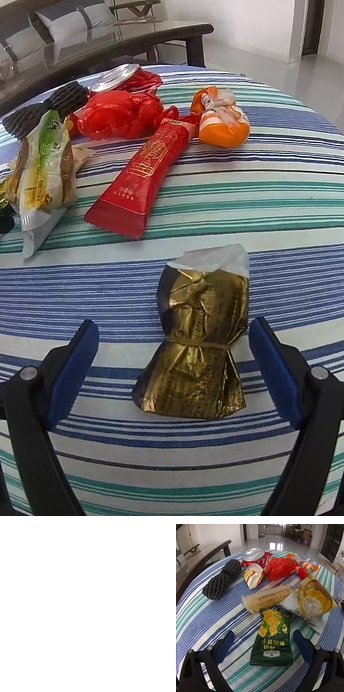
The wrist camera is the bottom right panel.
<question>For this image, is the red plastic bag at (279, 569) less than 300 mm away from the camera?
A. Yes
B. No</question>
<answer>A</answer>
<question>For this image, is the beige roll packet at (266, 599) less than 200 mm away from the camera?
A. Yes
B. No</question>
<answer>A</answer>
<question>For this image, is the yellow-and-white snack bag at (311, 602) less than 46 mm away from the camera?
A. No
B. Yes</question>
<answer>A</answer>
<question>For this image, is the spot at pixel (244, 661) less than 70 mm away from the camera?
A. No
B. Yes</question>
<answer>A</answer>
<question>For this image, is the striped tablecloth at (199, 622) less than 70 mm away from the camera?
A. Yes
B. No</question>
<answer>B</answer>
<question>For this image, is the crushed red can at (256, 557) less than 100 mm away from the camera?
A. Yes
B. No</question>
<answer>B</answer>
